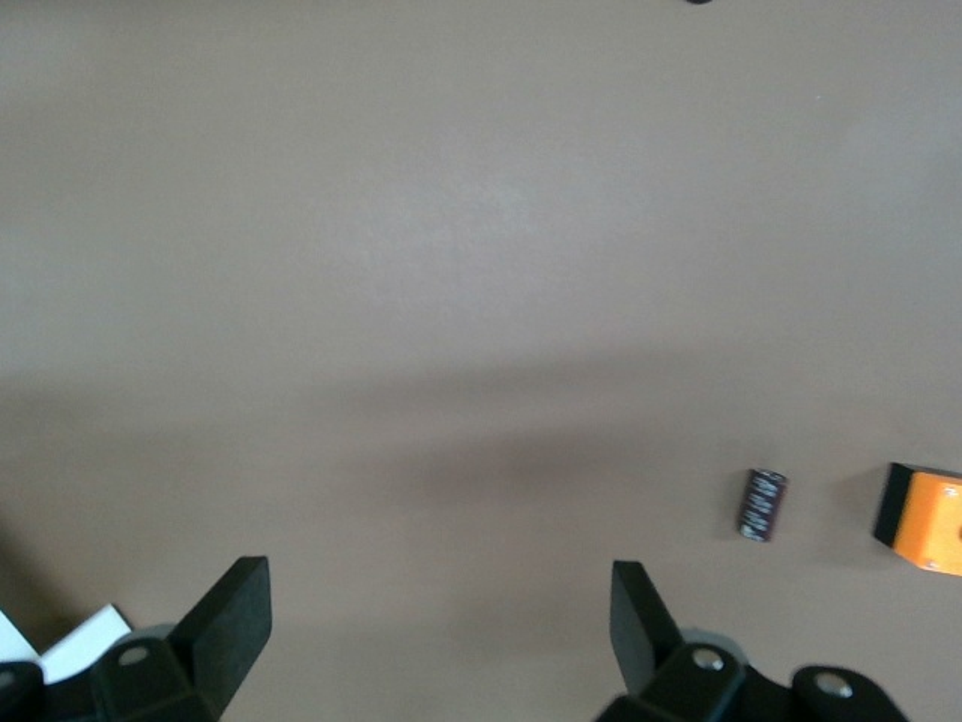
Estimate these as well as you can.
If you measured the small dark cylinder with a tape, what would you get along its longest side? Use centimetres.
It's about 6.4 centimeters long.
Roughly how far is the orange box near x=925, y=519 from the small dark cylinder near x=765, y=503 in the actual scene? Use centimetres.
Best guess: 12.7 centimeters.
